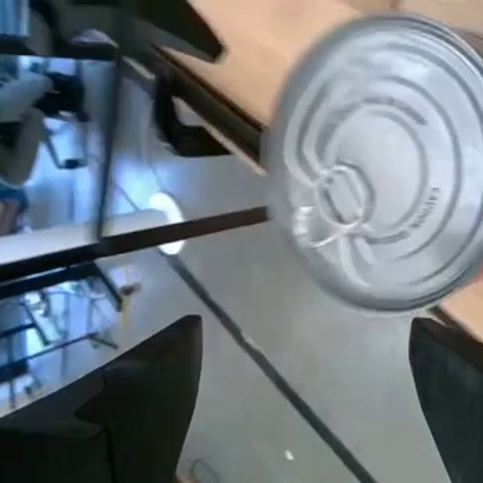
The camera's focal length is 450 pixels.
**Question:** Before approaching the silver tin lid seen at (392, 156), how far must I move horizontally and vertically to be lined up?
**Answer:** 0.026 meters to the right, then 0.037 meters up

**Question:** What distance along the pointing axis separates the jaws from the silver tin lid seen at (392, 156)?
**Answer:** 0.035 meters

